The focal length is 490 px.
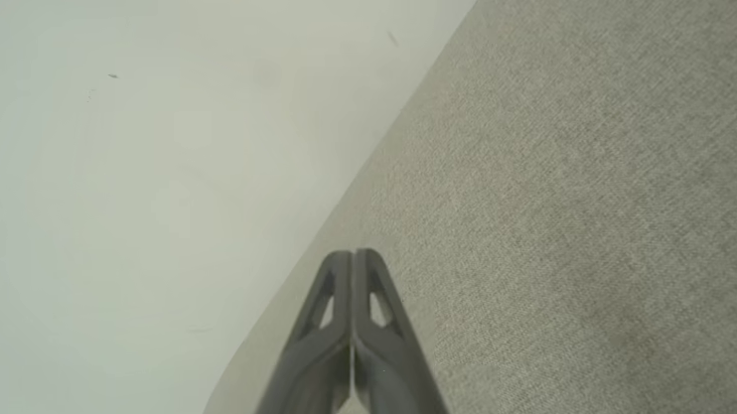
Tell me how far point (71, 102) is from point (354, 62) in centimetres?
32.8

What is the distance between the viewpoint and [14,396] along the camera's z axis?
84.2 centimetres

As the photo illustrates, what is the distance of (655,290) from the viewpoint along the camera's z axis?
5.79 inches

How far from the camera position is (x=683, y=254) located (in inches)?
5.67

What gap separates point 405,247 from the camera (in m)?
0.310

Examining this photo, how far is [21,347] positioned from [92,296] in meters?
0.192

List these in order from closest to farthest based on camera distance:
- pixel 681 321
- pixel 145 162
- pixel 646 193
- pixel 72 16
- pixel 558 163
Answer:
pixel 681 321 → pixel 646 193 → pixel 558 163 → pixel 72 16 → pixel 145 162

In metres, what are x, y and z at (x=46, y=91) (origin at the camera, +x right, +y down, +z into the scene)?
(-0.364, -0.130, 0.559)

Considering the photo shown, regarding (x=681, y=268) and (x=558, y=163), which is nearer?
(x=681, y=268)

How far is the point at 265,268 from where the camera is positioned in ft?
2.299

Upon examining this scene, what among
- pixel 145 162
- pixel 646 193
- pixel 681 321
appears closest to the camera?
pixel 681 321

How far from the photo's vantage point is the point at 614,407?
14.3 cm

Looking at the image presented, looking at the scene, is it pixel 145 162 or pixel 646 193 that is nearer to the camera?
pixel 646 193

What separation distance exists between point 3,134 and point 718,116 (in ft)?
2.286

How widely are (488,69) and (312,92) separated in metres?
0.292

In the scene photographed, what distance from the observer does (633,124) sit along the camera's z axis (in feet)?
0.601

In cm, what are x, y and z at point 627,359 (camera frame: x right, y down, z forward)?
(8.0, 4.7, 14.6)

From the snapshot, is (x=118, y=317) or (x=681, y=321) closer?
(x=681, y=321)

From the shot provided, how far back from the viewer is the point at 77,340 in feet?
2.525

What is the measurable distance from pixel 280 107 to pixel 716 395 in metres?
0.522

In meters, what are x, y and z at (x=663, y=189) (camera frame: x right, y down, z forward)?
(0.096, -0.006, 0.159)

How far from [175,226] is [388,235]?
1.382ft

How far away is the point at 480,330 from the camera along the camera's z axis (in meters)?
0.209
